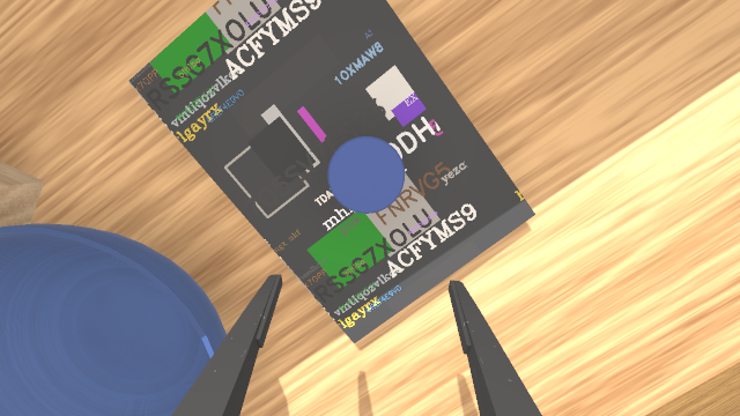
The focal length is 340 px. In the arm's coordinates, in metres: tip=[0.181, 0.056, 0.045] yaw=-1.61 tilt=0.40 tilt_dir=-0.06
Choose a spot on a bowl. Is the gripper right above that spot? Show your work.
Bowl: at (97, 325)
Spot straight below the gripper: (366, 225)
Gap right in the picture: about -0.190 m
Gap up in the picture: about -0.082 m
Picture right, in the arm's axes = (cos(yaw), sin(yaw)) = (cos(-1.61), sin(-1.61)) = (-0.039, -0.999)
Picture up, in the arm's axes = (-sin(yaw), cos(yaw)) = (0.999, -0.039)
Move = gap right * picture right + gap up * picture up = -0.190 * (-0.039, -0.999) + (-0.082) * (0.999, -0.039) = (-0.075, 0.193) m
Target = tip + move = (0.181, 0.056) + (-0.075, 0.193) = (0.106, 0.249) m
Distance to move = sqrt((-0.075)^2 + 0.193^2) = 0.207 m
Lined up (within 0.02 m)? 0.207 >= 0.02, so no
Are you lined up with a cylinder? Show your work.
Cylinder: at (365, 175)
Spot straight below the gripper: (366, 225)
Gap right in the picture: about -0.001 m
Gap up in the picture: about 0.036 m
Picture right, in the arm's axes = (cos(yaw), sin(yaw)) = (cos(-1.61), sin(-1.61)) = (-0.039, -0.999)
Picture up, in the arm's axes = (-sin(yaw), cos(yaw)) = (0.999, -0.039)
Move = gap right * picture right + gap up * picture up = -0.001 * (-0.039, -0.999) + 0.036 * (0.999, -0.039) = (0.036, 0.000) m
Target = tip + move = (0.181, 0.056) + (0.036, 0.000) = (0.217, 0.056) m
Distance to move = sqrt(0.036^2 + 0.000^2) = 0.036 m
Lined up (within 0.02 m)? 0.036 >= 0.02, so no
